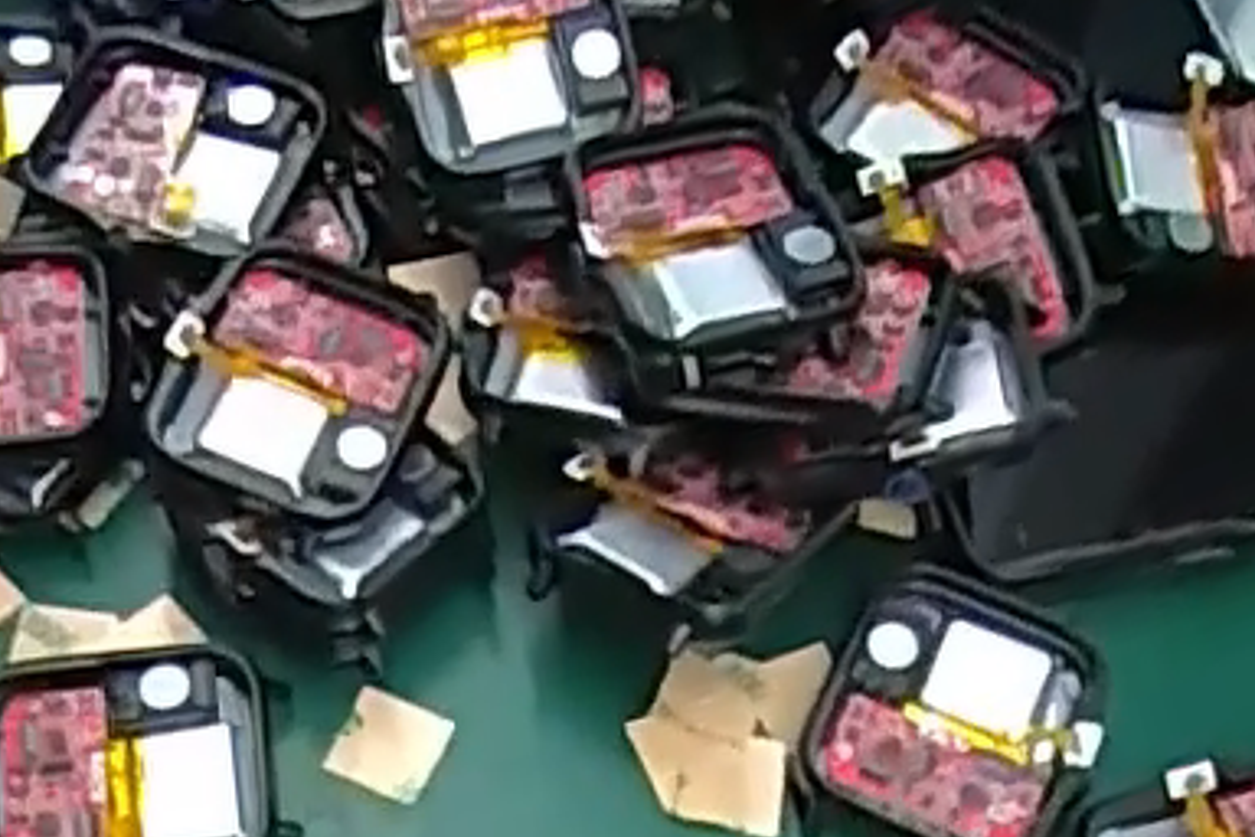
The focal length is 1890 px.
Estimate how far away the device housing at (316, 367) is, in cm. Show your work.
Endpoints: (167, 326), (420, 428)
Physical size ≈ 4.1 cm
Size in pixels = √((420 - 167)² + (428 - 326)²) = 273 px
Distance from the camera = focal length · physical size / size in pixels = 1890 · 4.1 / 273 = 28.4 cm
